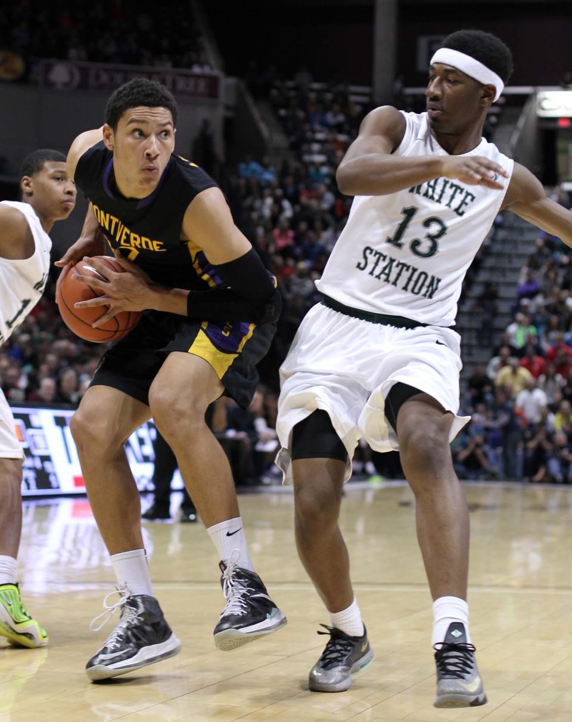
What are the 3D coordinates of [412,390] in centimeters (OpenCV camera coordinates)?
(41, 9, 327)

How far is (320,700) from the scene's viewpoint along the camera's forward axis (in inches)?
133

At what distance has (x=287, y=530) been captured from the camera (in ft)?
28.4

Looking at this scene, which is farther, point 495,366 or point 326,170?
point 326,170

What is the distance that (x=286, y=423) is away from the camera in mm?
3557

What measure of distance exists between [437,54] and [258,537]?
207 inches

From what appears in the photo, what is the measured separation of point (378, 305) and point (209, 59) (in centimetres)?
2135

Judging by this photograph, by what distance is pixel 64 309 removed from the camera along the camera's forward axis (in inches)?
149

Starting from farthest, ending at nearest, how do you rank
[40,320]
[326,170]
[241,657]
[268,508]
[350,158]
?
[326,170] → [40,320] → [268,508] → [241,657] → [350,158]

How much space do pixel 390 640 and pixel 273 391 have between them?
12680 mm

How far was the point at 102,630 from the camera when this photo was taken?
4492 millimetres

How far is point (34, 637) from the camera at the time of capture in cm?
411

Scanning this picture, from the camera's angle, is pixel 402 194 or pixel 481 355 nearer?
pixel 402 194

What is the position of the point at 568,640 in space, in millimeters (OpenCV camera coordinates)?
(1219, 1205, 4355)

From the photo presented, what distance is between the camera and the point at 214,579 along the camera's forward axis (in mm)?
5938

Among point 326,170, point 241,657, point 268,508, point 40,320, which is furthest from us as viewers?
point 326,170

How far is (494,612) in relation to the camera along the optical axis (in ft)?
16.5

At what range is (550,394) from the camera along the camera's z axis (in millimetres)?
15930

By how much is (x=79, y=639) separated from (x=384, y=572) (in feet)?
8.43

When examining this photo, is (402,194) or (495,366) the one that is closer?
(402,194)

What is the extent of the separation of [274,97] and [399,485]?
12484 millimetres

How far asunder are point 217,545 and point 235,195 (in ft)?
52.7

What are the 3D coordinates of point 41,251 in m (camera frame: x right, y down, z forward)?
(-1.09, -0.49, 4.50)
